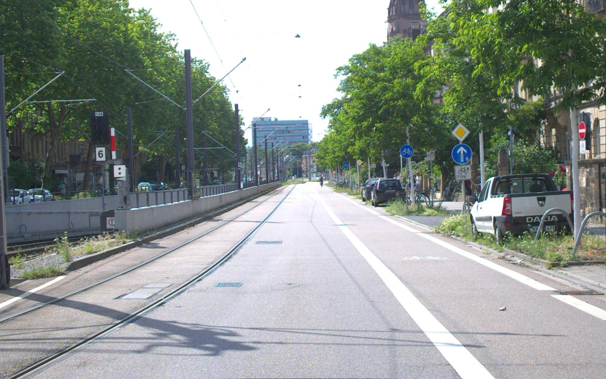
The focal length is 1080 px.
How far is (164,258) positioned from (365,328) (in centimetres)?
1095

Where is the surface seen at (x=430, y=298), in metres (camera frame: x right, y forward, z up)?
(1.66, 13.81, -1.43)

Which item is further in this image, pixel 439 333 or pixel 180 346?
pixel 439 333

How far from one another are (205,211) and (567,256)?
2888cm

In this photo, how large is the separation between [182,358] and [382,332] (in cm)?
230

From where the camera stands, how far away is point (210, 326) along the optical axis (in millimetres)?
11242

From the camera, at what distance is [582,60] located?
727 inches

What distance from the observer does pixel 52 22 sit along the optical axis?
194 ft

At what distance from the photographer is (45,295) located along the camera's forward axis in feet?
48.6

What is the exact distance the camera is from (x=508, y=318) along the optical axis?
11.8m

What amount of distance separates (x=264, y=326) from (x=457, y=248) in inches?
516

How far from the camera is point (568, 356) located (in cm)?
917

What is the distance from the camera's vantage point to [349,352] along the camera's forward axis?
9507mm

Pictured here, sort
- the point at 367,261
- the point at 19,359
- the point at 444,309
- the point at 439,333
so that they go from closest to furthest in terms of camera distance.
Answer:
1. the point at 19,359
2. the point at 439,333
3. the point at 444,309
4. the point at 367,261

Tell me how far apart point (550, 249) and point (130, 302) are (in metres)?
8.48

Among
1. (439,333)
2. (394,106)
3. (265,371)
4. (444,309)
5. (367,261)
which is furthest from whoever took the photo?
(394,106)

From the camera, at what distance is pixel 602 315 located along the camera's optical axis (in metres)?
12.0

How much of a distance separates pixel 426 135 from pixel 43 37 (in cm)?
2395

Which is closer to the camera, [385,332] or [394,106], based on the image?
[385,332]

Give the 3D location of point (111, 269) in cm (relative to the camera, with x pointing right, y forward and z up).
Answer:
(-332, 1897, -146)

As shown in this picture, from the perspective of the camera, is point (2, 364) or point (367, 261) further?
point (367, 261)

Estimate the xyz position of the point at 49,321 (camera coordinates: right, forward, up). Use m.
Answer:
(-2.76, 11.84, -1.47)

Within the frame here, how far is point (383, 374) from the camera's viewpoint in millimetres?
8337
